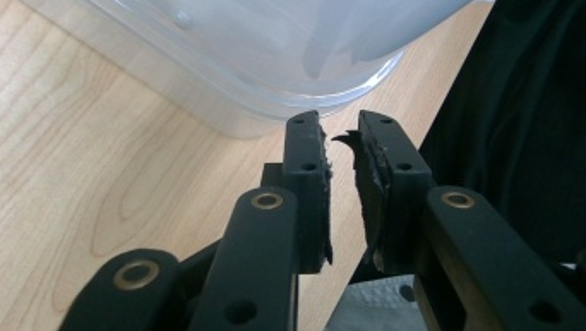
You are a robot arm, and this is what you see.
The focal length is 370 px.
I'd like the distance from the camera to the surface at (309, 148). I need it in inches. Roughly 3.7 in from the viewpoint.
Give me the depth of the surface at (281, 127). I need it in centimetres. 22.3 cm, roughly.
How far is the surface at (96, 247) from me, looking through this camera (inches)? Roughly 7.6 in.
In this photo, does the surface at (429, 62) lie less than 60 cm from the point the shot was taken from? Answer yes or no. yes
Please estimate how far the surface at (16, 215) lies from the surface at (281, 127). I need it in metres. approx 0.140 m
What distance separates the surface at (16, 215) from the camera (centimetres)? The camera is 18.5 cm from the surface at (16, 215).
